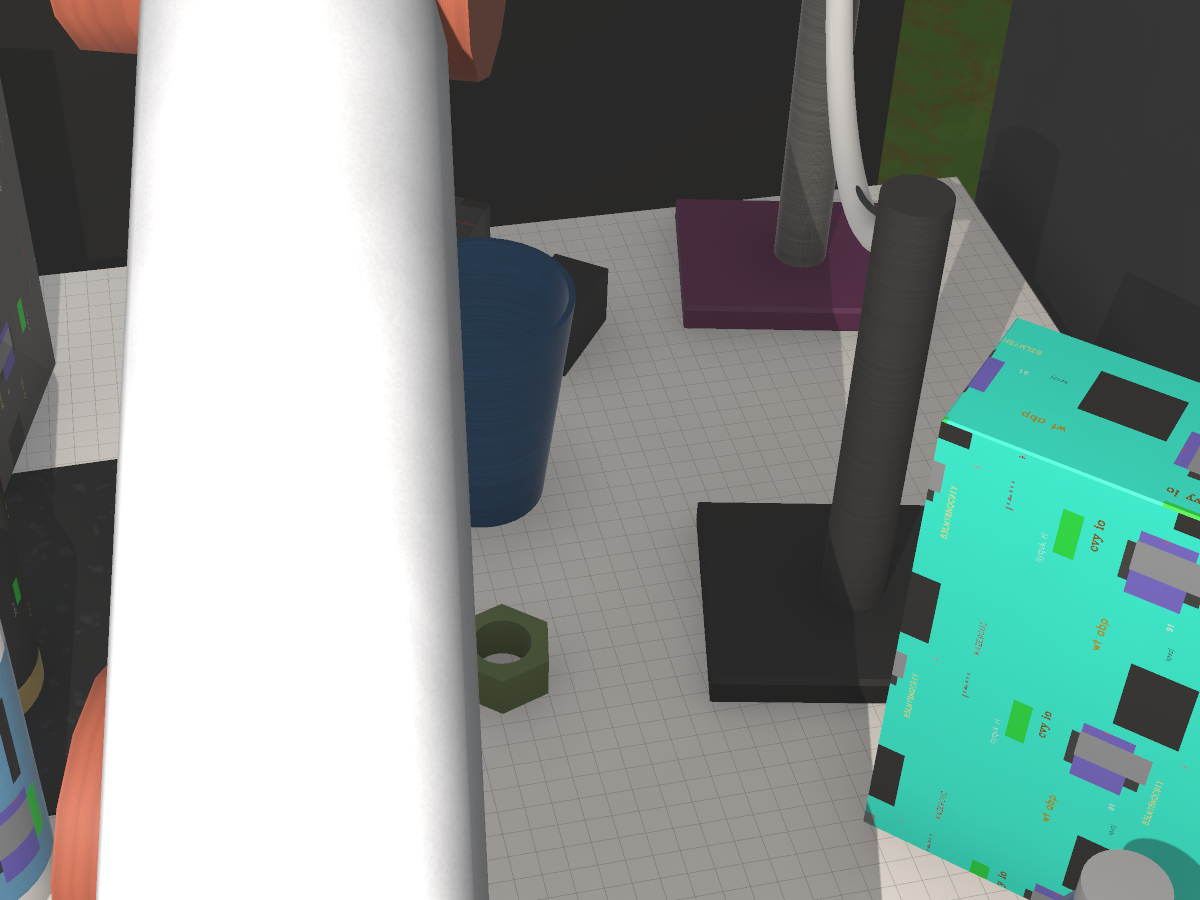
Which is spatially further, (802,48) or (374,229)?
(802,48)

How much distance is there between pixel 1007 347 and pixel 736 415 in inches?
12.02

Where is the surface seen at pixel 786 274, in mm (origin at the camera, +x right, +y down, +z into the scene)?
(98, -92, 1032)

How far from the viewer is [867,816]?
0.778m

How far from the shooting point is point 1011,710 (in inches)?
27.60

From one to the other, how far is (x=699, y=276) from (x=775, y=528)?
192 mm

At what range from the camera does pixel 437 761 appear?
1.146 feet

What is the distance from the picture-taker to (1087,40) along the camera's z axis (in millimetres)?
998

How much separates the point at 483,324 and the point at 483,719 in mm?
191

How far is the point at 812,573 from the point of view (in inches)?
34.05

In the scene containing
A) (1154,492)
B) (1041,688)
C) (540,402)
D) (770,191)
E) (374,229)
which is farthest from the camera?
(770,191)

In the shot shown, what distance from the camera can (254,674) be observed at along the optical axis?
341 mm

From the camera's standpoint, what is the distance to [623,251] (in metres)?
1.068

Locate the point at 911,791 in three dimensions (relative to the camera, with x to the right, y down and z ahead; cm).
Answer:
(12.0, 13.2, 75.5)

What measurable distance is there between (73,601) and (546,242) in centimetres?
34.5

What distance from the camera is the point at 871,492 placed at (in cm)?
80.3

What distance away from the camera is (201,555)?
35.5 cm

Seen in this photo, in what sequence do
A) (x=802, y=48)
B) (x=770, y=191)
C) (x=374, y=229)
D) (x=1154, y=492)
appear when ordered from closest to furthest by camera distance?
(x=374, y=229)
(x=1154, y=492)
(x=802, y=48)
(x=770, y=191)

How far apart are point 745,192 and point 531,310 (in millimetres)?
420

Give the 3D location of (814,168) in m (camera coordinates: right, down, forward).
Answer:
(0.109, -0.143, 0.996)

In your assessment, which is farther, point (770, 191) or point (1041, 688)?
point (770, 191)

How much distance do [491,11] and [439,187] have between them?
0.090m

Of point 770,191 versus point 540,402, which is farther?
point 770,191
